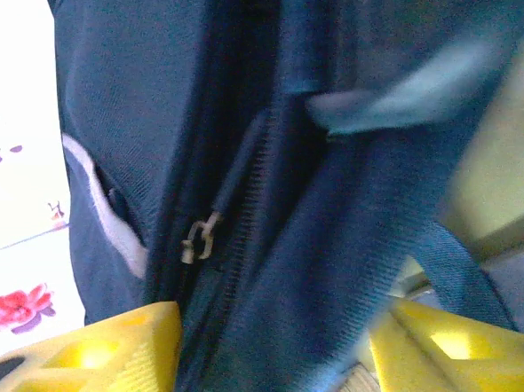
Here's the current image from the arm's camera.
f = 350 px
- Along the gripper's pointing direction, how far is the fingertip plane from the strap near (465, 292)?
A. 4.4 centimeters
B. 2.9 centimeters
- B
